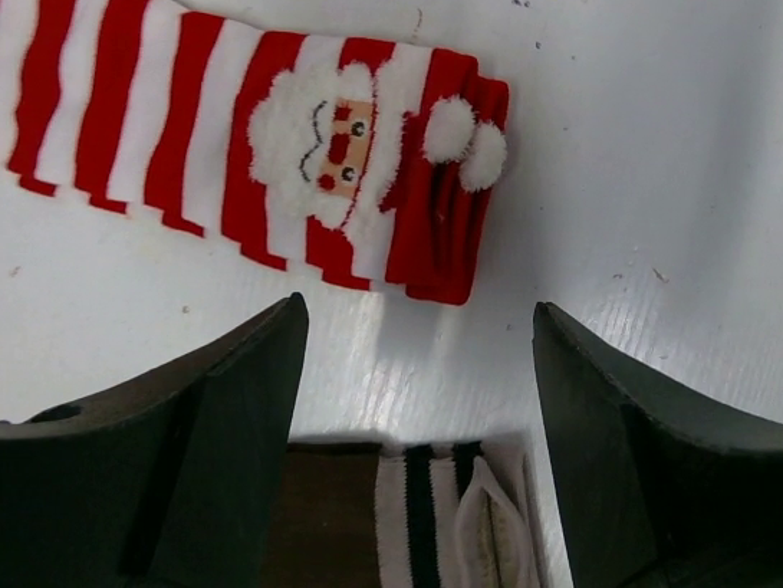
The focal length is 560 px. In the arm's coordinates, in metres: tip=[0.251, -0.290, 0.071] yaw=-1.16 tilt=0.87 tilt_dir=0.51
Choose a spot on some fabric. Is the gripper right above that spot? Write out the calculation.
Fabric: pixel (345, 157)
Going straight down, the gripper lands at: (439, 296)
Gap right in the image ~ -0.034 m
Gap up in the image ~ 0.047 m
Image right, in the arm's axes = (cos(yaw), sin(yaw)) = (cos(-1.16), sin(-1.16)) = (0.399, -0.917)
Image up, in the arm's axes = (-sin(yaw), cos(yaw)) = (0.917, 0.399)
Move = gap right * image right + gap up * image up = -0.034 * (0.399, -0.917) + 0.047 * (0.917, 0.399) = (0.030, 0.050) m
Target = tip + move = (0.251, -0.290) + (0.030, 0.050) = (0.281, -0.240) m
Length of the move = sqrt(0.030**2 + 0.050**2) = 0.058 m
Lined up (within 0.02 m)? 0.058 >= 0.02, so no
